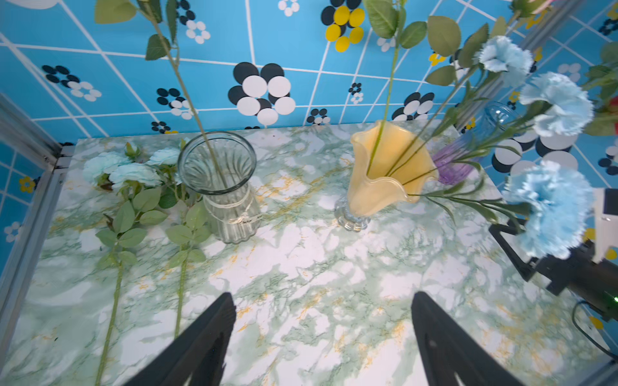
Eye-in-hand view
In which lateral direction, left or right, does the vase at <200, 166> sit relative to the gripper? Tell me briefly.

My answer: left.

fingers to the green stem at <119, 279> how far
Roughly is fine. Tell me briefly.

45 cm from the fingertips.

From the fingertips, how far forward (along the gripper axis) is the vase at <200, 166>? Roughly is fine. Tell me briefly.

Roughly 22 cm.

